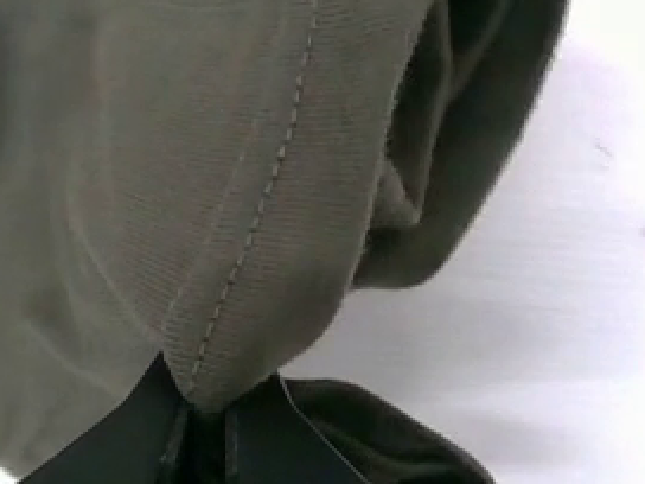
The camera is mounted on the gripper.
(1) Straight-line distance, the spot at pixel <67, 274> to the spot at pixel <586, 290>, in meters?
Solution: 0.152 meters
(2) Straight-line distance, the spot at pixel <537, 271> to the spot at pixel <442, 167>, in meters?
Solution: 0.054 meters
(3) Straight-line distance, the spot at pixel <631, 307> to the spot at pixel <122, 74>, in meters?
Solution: 0.162 meters
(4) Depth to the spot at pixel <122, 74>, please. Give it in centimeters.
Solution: 25.0 centimeters
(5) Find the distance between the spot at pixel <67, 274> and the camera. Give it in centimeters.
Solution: 26.5 centimeters
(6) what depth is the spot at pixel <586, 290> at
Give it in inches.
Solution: 11.0 inches
